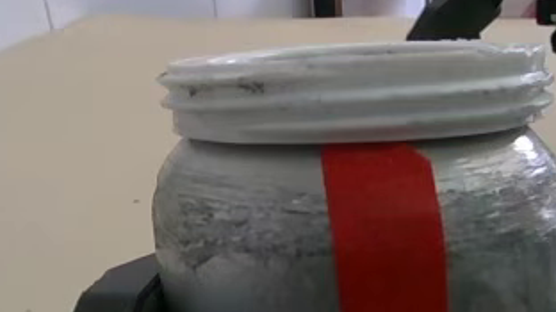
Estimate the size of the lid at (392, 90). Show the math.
True size ≈ 4.1 cm
Opposite edges: (165, 100), (551, 84)
Size in the image = sqrt((551 - 165)^2 + (100 - 84)^2) = 386 px
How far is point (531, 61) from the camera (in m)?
0.072
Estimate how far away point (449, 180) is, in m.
0.067
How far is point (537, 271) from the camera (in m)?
0.070
